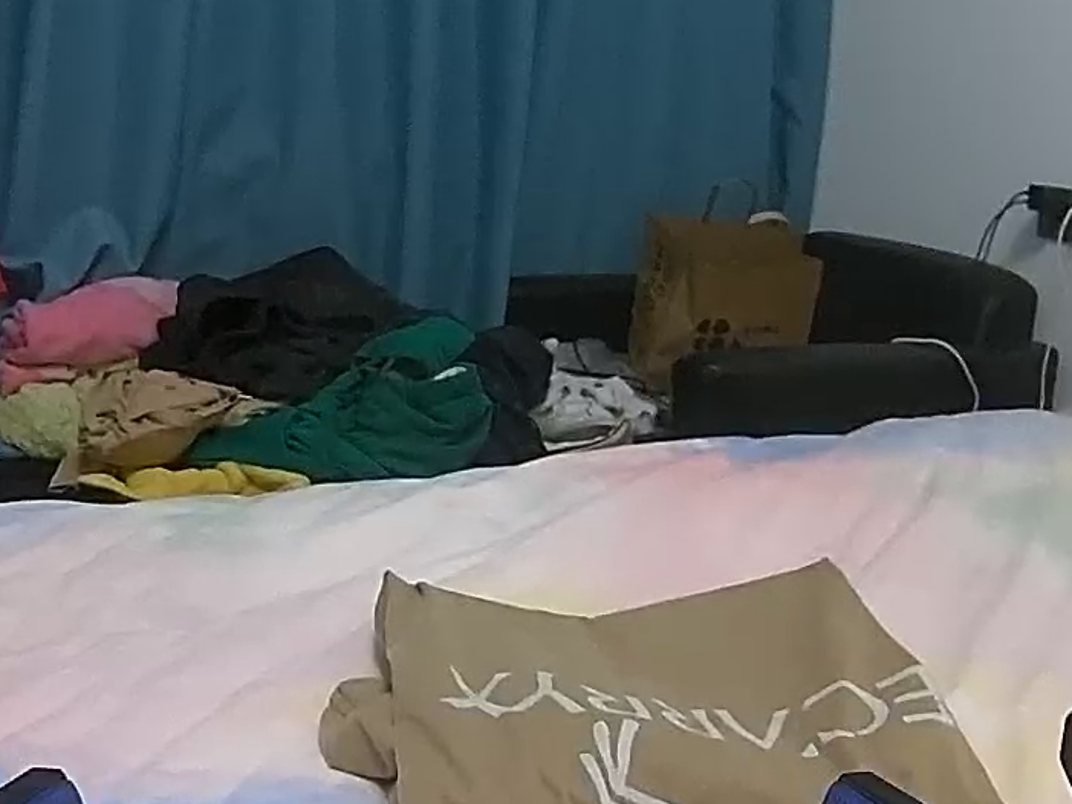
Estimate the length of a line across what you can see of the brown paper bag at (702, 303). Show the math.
Actual size ≈ 30.7 cm
Endpoints: (633, 305), (815, 302)
Size in pixels = sqrt((815 - 633)^2 + (305 - 302)^2) = 182 px
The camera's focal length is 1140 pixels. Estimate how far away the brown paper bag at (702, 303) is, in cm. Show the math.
Depth = focal length * actual size / size in pixels = 1140 * 30.7 / 182 = 192.3 cm
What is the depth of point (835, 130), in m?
2.008
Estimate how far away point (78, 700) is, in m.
0.545
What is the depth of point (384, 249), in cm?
186.5
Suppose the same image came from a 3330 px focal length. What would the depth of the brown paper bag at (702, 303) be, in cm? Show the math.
Depth = focal length * actual size / size in pixels = 3330 * 30.7 / 182 = 561.7 cm
